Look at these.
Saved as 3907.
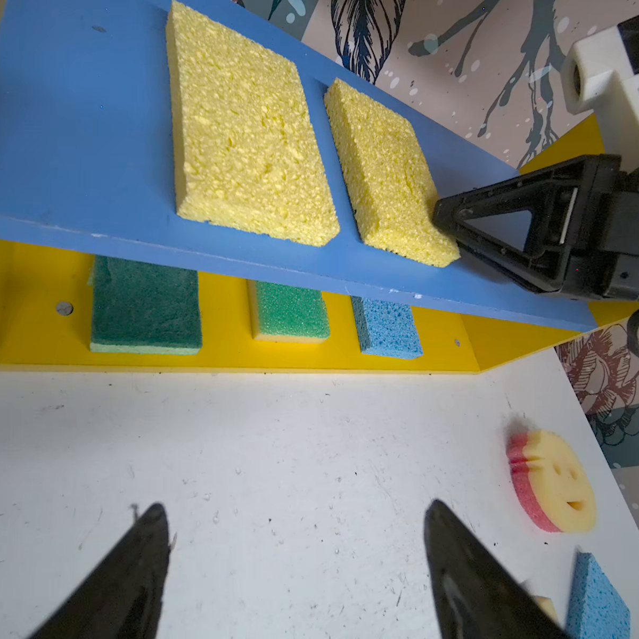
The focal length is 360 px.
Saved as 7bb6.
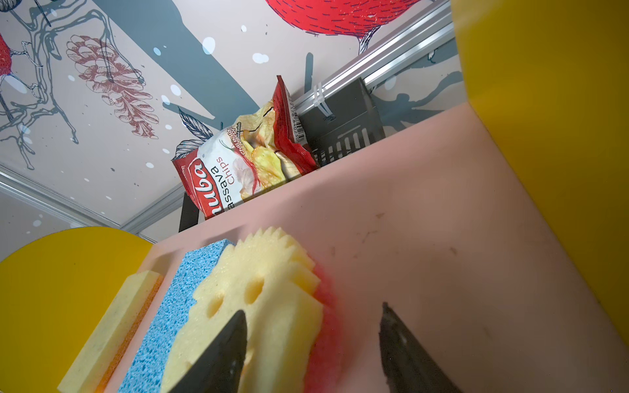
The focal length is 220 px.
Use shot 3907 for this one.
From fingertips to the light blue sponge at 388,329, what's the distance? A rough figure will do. about 30cm
